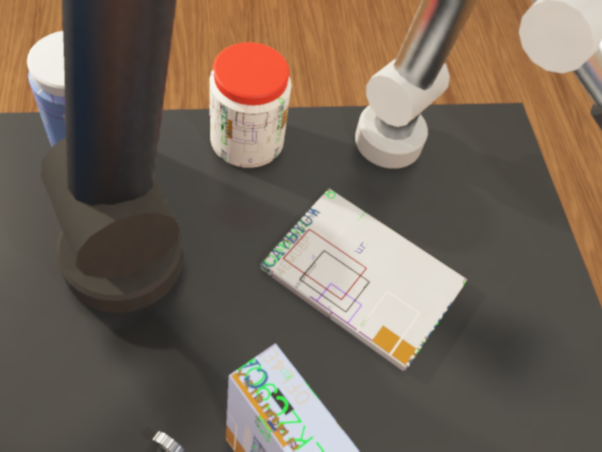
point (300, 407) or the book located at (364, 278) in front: Point (300, 407)
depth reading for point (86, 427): 587 mm
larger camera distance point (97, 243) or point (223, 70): Point (223, 70)
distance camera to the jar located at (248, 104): 666 mm
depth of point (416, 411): 627 mm
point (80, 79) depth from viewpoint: 437 mm
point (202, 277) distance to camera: 678 mm
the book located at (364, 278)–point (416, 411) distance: 142 mm
